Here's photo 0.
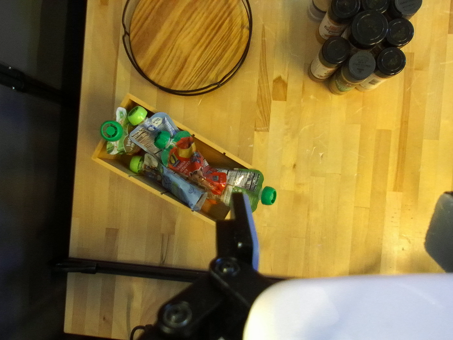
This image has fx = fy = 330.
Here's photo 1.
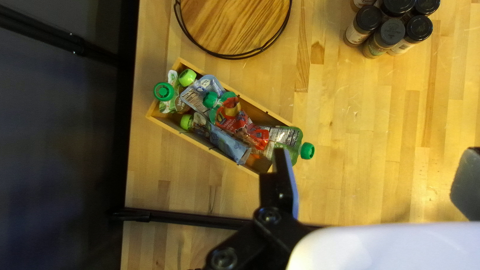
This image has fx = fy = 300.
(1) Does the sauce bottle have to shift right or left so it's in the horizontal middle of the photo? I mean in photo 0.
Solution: Left
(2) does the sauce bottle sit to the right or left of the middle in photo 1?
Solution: Right
